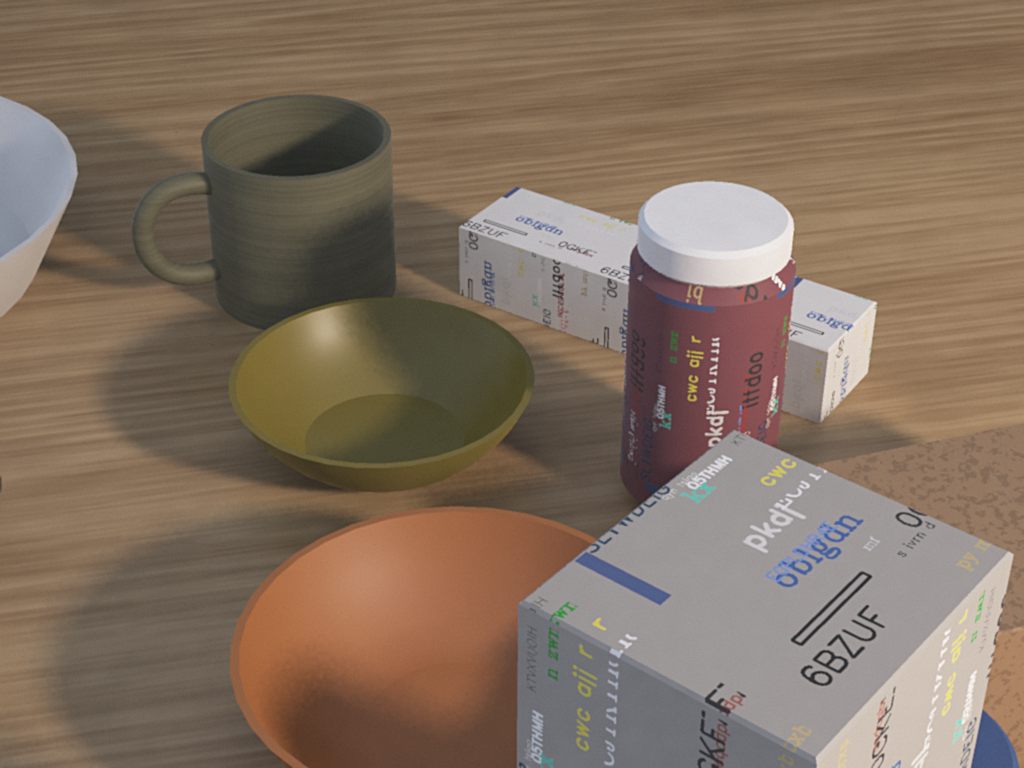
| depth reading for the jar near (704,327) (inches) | 26.4 |
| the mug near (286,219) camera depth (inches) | 31.8 |
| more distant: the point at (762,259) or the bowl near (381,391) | bowl near (381,391) |
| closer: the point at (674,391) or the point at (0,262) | point at (674,391) |
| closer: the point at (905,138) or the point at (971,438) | point at (971,438) |
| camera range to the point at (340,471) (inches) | 27.7 |
